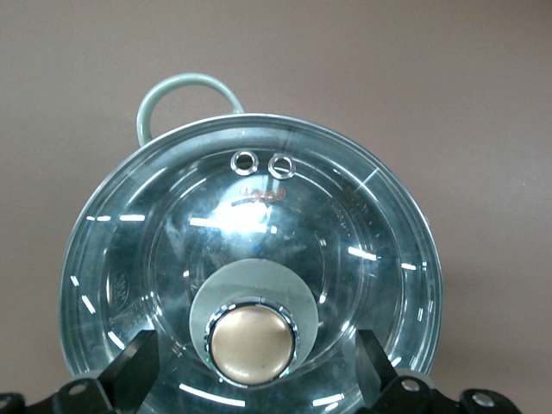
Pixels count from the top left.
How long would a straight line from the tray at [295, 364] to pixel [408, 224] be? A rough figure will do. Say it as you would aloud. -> no tray in this image
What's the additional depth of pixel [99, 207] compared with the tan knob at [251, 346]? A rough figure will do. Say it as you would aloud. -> four centimetres
